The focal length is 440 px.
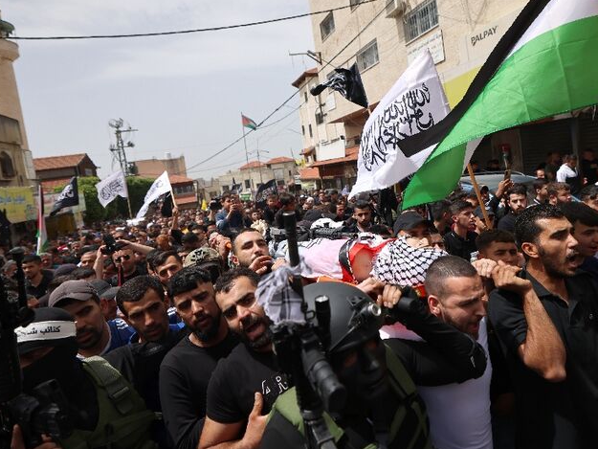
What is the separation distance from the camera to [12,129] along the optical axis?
28.3 m

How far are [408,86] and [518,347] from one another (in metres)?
3.00

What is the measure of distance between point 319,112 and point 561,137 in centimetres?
2410

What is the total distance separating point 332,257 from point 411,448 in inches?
55.4

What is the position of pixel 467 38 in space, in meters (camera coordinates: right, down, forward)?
(5.13, -5.64, 12.84)

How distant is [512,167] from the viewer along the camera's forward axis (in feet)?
44.6

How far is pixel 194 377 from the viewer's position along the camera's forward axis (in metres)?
2.44

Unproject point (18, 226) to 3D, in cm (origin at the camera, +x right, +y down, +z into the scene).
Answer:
(-1551, 7, 2584)

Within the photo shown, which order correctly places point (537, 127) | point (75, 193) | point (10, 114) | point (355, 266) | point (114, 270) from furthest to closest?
point (10, 114)
point (537, 127)
point (75, 193)
point (114, 270)
point (355, 266)

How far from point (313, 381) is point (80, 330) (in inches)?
97.8

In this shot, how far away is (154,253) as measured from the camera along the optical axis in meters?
5.77

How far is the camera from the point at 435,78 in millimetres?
4215

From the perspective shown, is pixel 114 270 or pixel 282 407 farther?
pixel 114 270

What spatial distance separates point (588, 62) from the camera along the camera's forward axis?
260 cm

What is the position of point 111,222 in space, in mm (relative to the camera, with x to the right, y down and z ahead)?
(-14426, -185, 35422)

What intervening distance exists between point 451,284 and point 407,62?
16947 millimetres

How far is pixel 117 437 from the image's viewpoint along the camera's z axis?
227 cm

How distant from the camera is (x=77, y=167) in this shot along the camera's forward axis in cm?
4895

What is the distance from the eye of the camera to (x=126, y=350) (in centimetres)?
291

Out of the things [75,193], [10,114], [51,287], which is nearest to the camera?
[51,287]

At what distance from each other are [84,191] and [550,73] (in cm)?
4018

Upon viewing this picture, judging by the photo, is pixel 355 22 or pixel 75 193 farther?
pixel 355 22

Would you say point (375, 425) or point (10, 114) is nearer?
point (375, 425)
